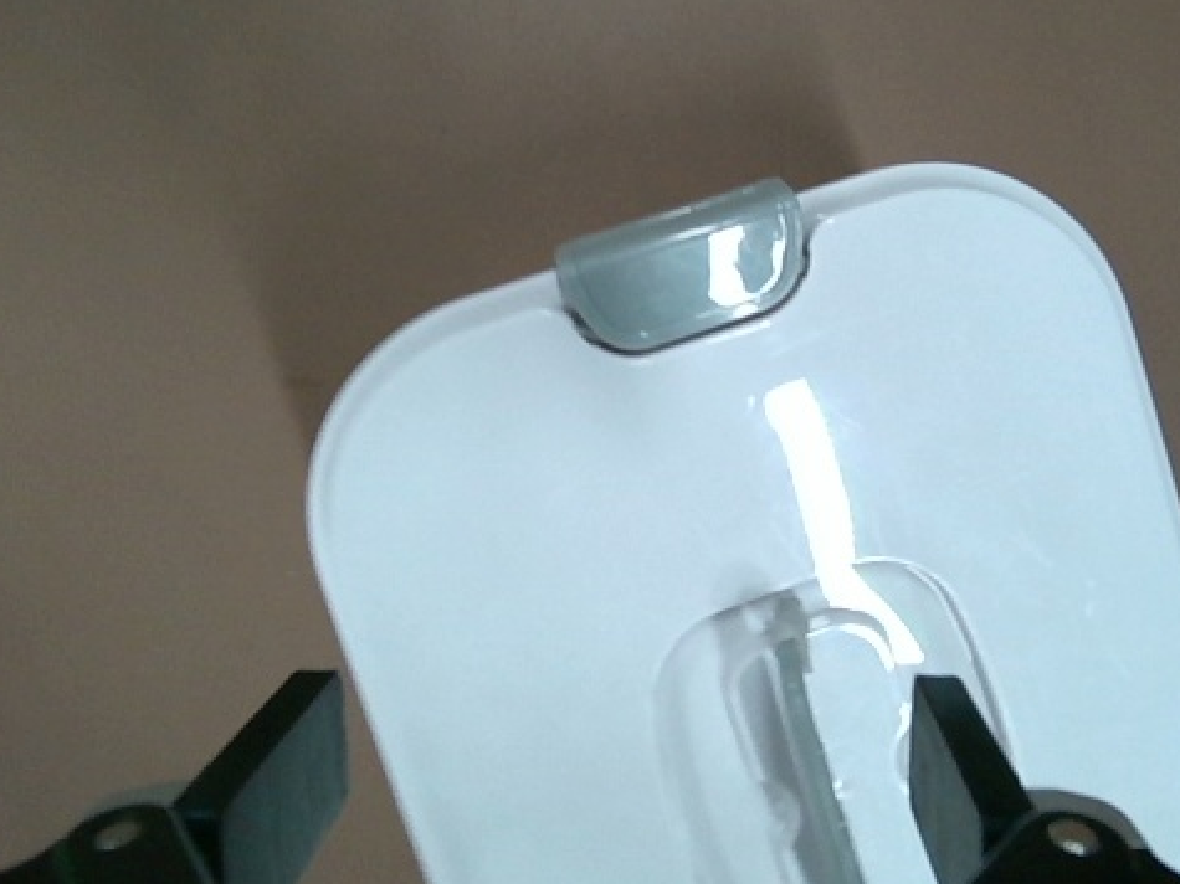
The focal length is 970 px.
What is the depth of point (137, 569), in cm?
39.4
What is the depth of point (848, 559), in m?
0.267
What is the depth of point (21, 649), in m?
0.391
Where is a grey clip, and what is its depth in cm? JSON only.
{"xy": [649, 284], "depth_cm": 24.8}
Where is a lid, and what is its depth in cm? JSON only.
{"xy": [644, 589], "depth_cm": 26.2}
